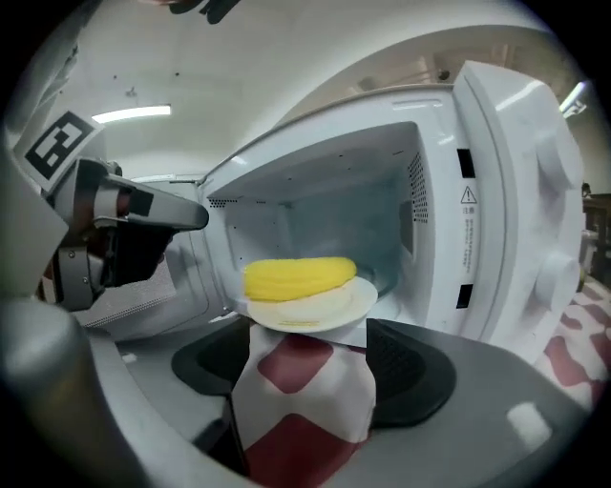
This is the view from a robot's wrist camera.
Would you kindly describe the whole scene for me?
A gripper holds a white plate with a yellow corn cob on it in front of an open white microwave. Another robotic arm or gripper with a black-and-white square marker is visible on the left. A red and white patterned surface can be seen below.

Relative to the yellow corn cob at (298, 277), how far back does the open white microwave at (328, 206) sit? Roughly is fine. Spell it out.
twenty centimetres

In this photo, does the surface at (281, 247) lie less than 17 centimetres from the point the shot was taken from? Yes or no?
no

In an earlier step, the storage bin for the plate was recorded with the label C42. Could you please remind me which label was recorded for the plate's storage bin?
C42

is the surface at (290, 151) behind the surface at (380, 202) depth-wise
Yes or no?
no

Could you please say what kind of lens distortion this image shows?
Wide-angle fisheye distortion with dark corners.

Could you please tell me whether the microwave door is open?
Yes, it is open.

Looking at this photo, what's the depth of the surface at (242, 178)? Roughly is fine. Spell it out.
sixteen centimetres

